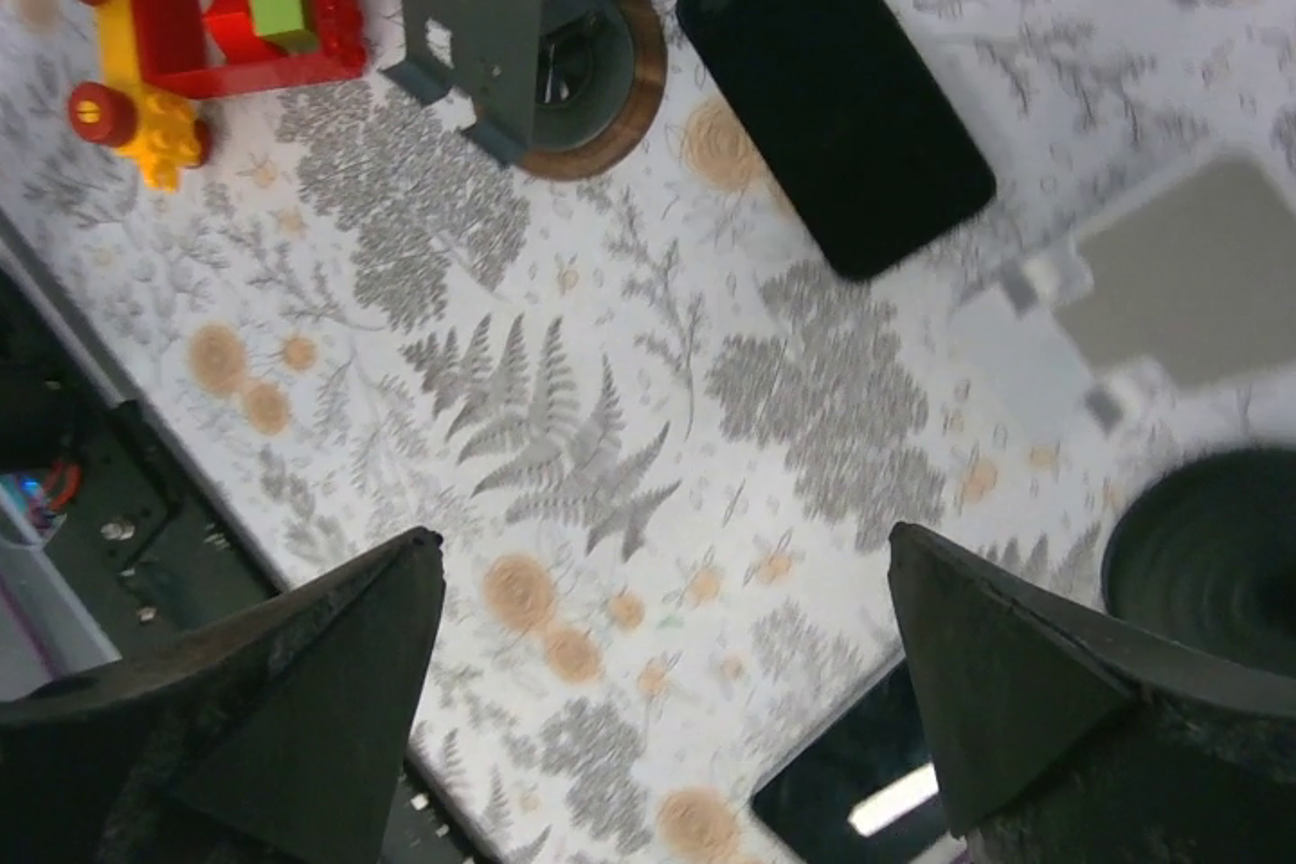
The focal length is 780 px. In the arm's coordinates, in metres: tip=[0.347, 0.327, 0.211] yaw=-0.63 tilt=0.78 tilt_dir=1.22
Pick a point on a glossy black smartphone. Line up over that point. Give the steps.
Glossy black smartphone: at (818, 71)
Where the gripper would land: (797, 422)
Offset right in the picture ≈ 0.008 m
Offset up in the picture ≈ 0.144 m
Picture right, in the arm's axes = (cos(yaw), sin(yaw)) = (cos(-0.63), sin(-0.63)) = (0.808, -0.589)
Picture up, in the arm's axes = (-sin(yaw), cos(yaw)) = (0.589, 0.808)
Move = offset right · picture right + offset up · picture up = 0.008 · (0.808, -0.589) + 0.144 · (0.589, 0.808) = (0.091, 0.112) m
Target = tip + move = (0.347, 0.327) + (0.091, 0.112) = (0.438, 0.439) m
Length of the move = √(0.091² + 0.112²) = 0.144 m
Lined up before moving (within 0.02 m)? 0.144 ≥ 0.02, so no
